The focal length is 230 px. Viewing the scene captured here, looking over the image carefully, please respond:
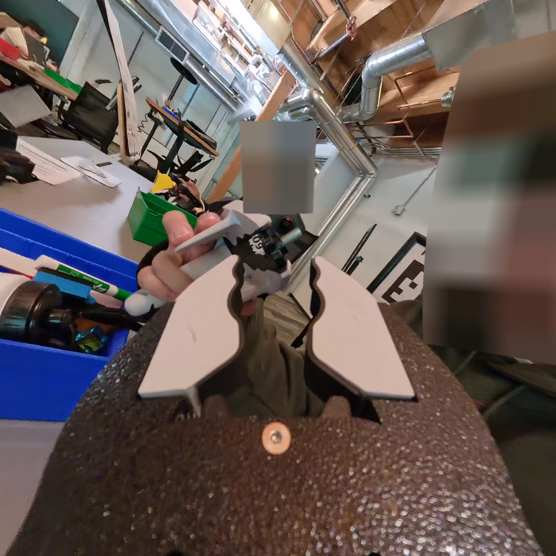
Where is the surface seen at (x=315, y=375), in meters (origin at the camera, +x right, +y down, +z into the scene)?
(0.012, 0.030, 0.073)

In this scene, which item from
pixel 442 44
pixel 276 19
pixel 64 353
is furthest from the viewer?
pixel 276 19

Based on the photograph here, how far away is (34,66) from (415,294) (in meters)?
5.168

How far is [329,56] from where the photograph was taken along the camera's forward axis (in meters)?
3.251

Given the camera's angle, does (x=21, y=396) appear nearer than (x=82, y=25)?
Yes

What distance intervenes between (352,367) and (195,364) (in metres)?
0.046

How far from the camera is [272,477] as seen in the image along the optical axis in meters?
0.043

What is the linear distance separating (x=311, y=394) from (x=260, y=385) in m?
0.097

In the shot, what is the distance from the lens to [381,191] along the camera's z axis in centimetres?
369.4

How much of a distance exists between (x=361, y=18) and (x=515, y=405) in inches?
136.32

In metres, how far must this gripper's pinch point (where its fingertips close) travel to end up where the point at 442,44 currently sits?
2.487

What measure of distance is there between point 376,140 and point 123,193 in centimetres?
402.6

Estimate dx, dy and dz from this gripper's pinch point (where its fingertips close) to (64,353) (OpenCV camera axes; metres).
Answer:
(-0.176, 0.073, 0.050)

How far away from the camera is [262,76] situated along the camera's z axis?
3.470m

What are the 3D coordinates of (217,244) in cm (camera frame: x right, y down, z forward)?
(-5.5, -3.0, 21.2)

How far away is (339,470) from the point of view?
4.4 cm

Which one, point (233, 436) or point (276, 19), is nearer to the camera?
point (233, 436)

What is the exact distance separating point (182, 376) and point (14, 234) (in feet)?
1.336

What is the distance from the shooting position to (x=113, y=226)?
0.643 meters

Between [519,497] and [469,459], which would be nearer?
[469,459]

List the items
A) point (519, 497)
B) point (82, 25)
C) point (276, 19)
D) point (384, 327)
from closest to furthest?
point (384, 327)
point (519, 497)
point (276, 19)
point (82, 25)

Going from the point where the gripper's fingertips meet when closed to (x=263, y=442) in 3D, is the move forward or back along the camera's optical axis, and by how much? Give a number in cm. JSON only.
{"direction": "back", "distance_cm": 9.4}

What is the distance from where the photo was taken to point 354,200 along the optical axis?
12.594 ft

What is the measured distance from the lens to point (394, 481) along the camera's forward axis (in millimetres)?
43

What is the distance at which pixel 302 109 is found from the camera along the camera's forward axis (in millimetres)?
3436

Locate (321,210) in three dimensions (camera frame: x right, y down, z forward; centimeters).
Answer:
(79.5, -122.6, 422.9)

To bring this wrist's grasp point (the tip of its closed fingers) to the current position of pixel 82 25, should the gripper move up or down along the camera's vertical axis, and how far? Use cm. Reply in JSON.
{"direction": "up", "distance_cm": 518.9}
